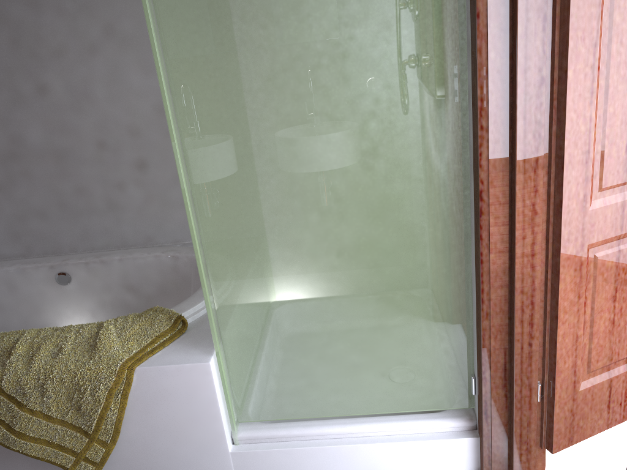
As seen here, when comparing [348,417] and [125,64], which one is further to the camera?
[125,64]

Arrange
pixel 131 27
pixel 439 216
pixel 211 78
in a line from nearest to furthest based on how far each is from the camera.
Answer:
pixel 211 78
pixel 439 216
pixel 131 27

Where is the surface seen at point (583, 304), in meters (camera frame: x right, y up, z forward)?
(0.68, -0.18, 1.38)

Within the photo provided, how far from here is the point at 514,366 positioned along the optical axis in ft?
4.70

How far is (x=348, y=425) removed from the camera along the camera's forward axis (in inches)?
65.7

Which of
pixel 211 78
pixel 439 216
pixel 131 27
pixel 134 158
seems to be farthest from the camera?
pixel 134 158

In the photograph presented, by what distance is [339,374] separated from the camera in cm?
162

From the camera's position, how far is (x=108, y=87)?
7.68 feet

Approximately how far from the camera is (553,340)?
1388 millimetres

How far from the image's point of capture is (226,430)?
5.46 feet

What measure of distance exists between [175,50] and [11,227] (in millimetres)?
1737

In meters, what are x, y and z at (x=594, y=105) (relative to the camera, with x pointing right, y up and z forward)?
(0.62, 0.29, 1.21)

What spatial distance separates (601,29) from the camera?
1.16 m

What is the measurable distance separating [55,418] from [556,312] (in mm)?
1445

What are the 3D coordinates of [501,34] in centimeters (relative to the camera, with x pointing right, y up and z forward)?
(41, 44, 118)

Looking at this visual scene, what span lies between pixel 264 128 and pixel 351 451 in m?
0.99

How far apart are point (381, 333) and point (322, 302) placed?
0.20 m

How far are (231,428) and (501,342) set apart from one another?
847mm

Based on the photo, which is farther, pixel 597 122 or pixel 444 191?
pixel 444 191

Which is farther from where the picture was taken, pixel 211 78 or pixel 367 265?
pixel 367 265

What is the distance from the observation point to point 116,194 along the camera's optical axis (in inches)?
98.8

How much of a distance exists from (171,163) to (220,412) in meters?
1.24

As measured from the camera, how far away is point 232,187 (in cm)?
144
